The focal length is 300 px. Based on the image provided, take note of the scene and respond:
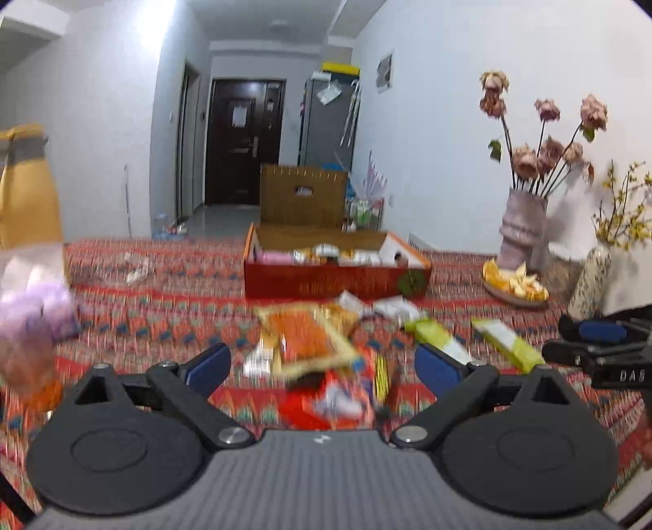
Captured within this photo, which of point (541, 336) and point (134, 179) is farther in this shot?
point (134, 179)

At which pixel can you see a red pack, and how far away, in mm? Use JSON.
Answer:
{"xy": [326, 402], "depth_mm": 250}

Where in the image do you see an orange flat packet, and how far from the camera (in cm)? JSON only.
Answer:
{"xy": [304, 338], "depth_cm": 34.0}

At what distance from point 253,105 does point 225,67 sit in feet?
2.698

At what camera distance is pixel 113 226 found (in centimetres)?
243.5

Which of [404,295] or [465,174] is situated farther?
[465,174]

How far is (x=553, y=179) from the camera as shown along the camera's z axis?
2.176 feet

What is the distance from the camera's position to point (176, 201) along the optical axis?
3330 mm

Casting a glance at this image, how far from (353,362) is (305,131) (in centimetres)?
299.4

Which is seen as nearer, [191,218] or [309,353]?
[309,353]

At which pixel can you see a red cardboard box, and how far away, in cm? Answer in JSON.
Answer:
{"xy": [334, 281], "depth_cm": 49.7}

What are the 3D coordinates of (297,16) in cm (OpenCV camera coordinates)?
(-31.4, -304.3, 267.3)

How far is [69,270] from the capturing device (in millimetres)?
487

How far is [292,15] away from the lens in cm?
265.3

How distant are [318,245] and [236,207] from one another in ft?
13.915

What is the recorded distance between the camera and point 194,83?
3.282 metres

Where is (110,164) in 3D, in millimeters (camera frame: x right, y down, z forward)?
(-1996, -996, 2204)

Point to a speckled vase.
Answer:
(591, 281)

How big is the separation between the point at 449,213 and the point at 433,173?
0.918 feet

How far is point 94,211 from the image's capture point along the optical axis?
91.60 inches

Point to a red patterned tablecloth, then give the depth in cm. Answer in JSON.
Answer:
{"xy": [163, 302], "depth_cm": 44.0}

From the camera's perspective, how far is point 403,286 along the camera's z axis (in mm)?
524
